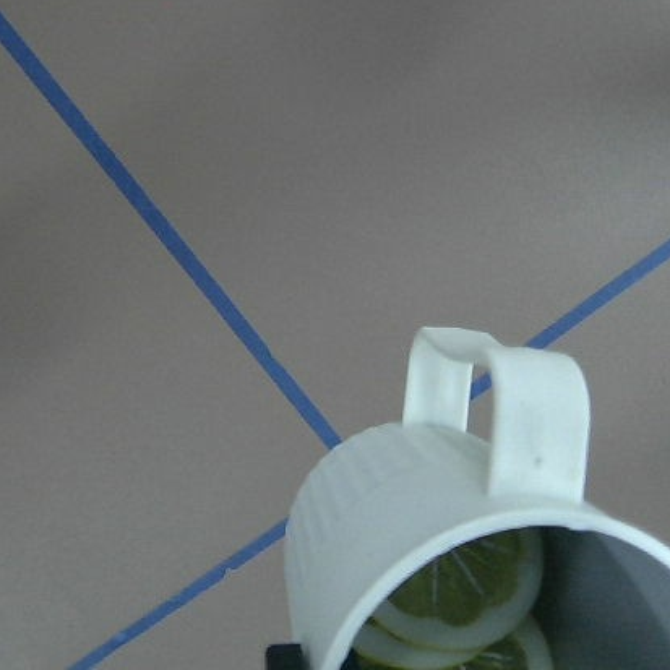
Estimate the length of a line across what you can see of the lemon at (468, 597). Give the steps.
Physical size: about 4.5 cm
Opposite edges: (394, 635), (542, 561)
Apparent size = sqrt((542 - 394)^2 + (635 - 561)^2) = 165 px
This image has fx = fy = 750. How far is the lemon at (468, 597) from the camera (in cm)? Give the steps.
Depth = focal length * physical size / apparent size = 750 * 4.5 / 165 = 20.5 cm
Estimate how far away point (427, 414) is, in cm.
23.2
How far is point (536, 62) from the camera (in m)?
0.413
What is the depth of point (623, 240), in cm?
44.3
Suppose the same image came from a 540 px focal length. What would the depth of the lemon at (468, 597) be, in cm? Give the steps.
Depth = focal length * physical size / apparent size = 540 * 4.5 / 165 = 14.7 cm
